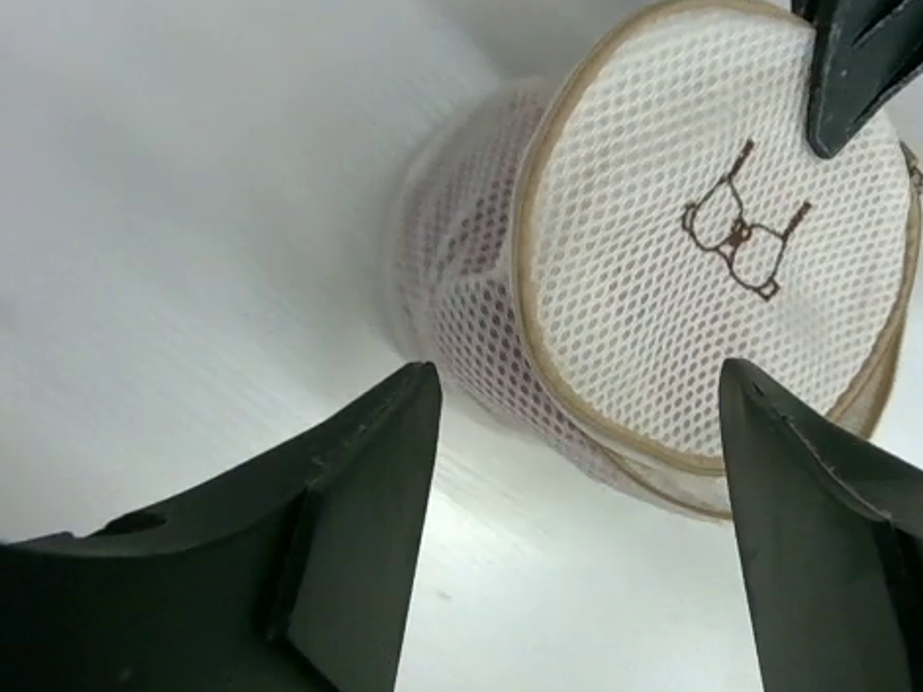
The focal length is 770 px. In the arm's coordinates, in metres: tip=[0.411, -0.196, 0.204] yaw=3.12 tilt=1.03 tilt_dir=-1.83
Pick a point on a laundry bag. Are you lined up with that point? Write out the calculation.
Laundry bag: pixel (630, 224)
Spot straight below the gripper: (422, 376)
Offset right in the picture ≈ 0.047 m
Offset up in the picture ≈ 0.048 m
Picture right, in the arm's axes = (cos(yaw), sin(yaw)) = (cos(3.12), sin(3.12)) = (-1.000, 0.022)
Picture up, in the arm's axes = (-sin(yaw), cos(yaw)) = (-0.022, -1.000)
Move = offset right · picture right + offset up · picture up = 0.047 · (-1.000, 0.022) + 0.048 · (-0.022, -1.000) = (-0.048, -0.047) m
Target = tip + move = (0.411, -0.196) + (-0.048, -0.047) = (0.363, -0.243) m
Length of the move = √((-0.048)² + (-0.047)²) = 0.067 m
Lined up (within 0.02 m)? 0.067 ≥ 0.02, so no
